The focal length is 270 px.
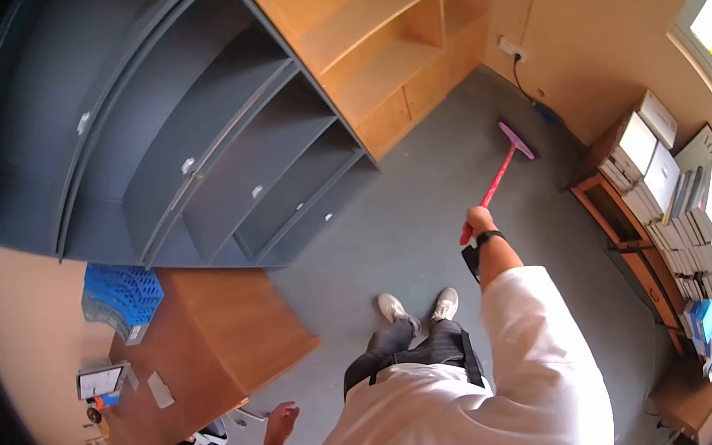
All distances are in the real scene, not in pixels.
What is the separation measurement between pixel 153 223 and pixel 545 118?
6.713 ft

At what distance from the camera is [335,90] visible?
42.13 inches

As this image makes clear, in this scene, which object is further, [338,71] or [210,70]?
[338,71]

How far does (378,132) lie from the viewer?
4.244 feet

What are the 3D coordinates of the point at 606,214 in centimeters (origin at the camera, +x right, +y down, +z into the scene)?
(122.7, -0.8, 91.2)

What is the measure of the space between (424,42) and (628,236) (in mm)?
1389

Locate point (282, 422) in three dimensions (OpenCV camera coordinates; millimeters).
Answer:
(-188, 491, 515)

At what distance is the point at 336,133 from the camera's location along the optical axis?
1.005 meters

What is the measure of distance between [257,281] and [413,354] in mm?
1084

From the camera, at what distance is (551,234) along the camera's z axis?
3.666 feet

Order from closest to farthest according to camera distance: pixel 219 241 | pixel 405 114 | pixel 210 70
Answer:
pixel 210 70 → pixel 219 241 → pixel 405 114

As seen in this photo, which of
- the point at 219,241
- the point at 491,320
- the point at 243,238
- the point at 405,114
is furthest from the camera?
the point at 405,114

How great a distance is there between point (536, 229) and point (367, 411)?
3.984ft

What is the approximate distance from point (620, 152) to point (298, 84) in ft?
3.913

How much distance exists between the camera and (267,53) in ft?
2.240

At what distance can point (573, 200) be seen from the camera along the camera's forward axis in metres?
1.153

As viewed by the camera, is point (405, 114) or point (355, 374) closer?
point (355, 374)

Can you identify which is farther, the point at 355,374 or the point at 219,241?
the point at 219,241

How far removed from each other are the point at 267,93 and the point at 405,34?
0.800 m

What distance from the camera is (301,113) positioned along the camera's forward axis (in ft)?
2.711

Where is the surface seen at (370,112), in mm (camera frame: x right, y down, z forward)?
(61, -486, 1132)

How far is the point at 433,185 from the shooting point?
4.743 feet

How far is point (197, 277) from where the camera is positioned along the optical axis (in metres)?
1.050
